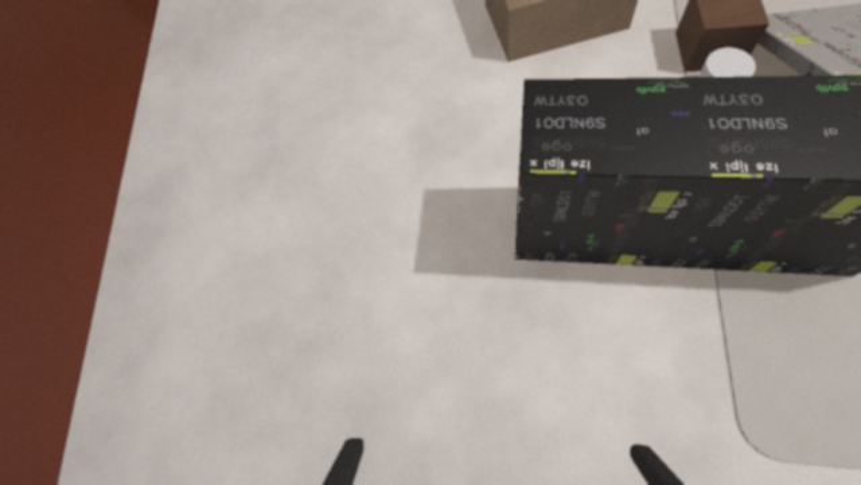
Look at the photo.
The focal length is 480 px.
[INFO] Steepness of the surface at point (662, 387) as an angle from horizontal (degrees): 0
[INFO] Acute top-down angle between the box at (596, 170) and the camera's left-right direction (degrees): 6
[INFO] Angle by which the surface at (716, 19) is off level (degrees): 0
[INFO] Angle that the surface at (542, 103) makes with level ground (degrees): 0
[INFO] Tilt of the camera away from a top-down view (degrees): 25
